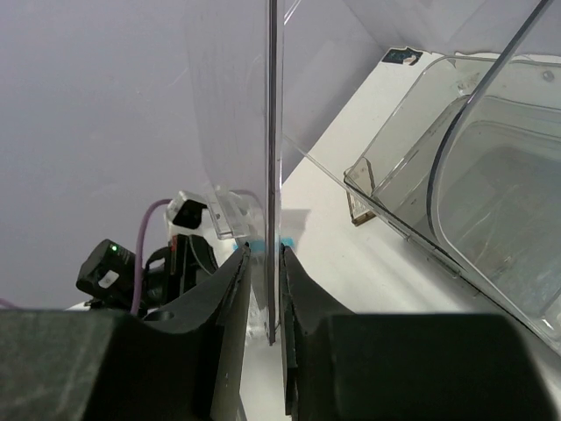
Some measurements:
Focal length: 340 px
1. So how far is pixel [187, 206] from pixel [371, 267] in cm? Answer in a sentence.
The vector from pixel [187, 206] to pixel [371, 267] has a length of 28.1 cm.
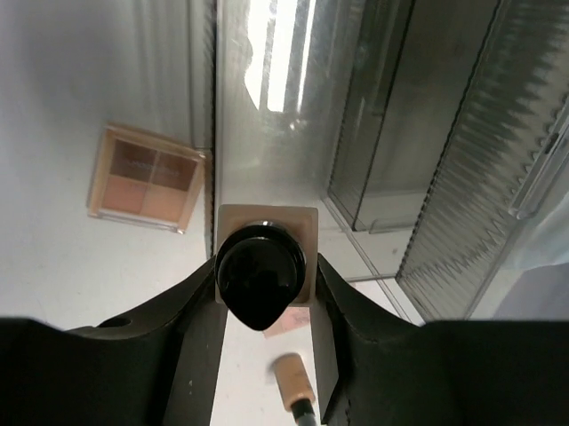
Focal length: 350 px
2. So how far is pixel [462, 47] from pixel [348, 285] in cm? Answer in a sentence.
The vector from pixel [462, 47] to pixel [348, 285] has a length of 23.1 cm.
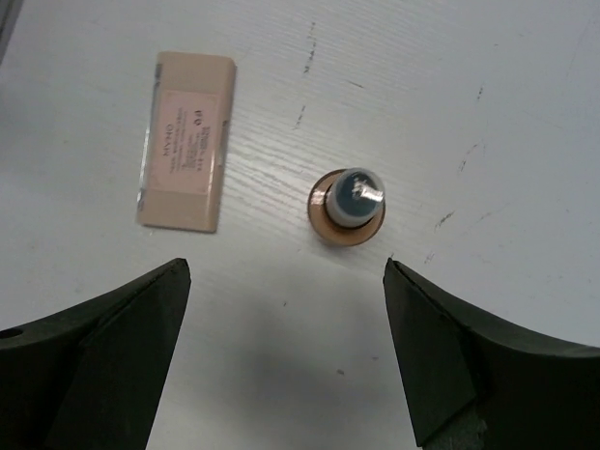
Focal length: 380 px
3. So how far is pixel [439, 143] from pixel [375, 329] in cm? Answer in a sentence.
The vector from pixel [439, 143] to pixel [375, 329] has a length of 11.8 cm.
